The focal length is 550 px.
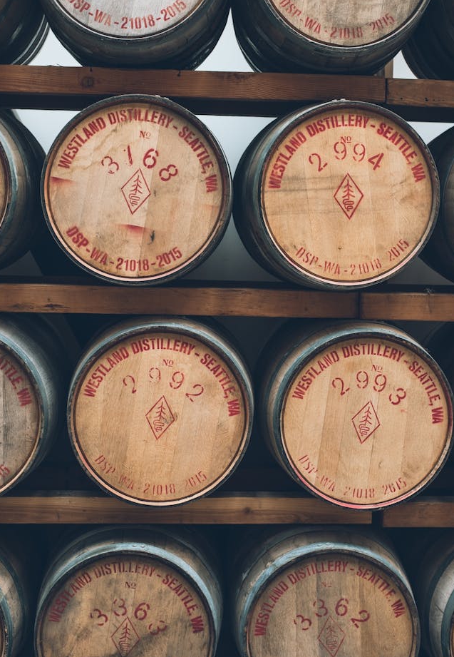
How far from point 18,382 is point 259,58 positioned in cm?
164

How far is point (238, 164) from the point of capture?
2539 mm

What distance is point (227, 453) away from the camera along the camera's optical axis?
6.99ft

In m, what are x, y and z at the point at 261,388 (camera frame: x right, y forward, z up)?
(0.15, 2.42, -0.26)

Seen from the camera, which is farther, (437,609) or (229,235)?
(229,235)

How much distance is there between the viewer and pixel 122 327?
7.05ft

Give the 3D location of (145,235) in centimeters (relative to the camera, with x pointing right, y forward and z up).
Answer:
(-30, 201, 34)

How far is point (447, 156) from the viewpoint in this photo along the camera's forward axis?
2.25 metres

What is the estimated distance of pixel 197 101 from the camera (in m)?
2.28

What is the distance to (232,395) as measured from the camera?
6.93 ft

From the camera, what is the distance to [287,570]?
2.20 metres

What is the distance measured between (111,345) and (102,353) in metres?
0.05

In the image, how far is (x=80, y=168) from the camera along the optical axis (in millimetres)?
1978

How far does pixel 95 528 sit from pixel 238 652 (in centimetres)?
94

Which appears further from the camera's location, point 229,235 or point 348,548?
point 229,235

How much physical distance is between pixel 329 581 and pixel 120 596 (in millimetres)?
799

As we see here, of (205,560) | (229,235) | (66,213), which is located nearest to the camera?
(66,213)

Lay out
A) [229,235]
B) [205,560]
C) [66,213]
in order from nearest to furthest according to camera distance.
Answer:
[66,213] → [205,560] → [229,235]

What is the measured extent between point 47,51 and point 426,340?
2.62m

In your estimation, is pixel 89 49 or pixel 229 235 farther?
pixel 229 235

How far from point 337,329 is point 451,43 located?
1.24 meters

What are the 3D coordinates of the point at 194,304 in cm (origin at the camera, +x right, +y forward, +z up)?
(-13, 219, 10)

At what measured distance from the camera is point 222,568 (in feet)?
8.21
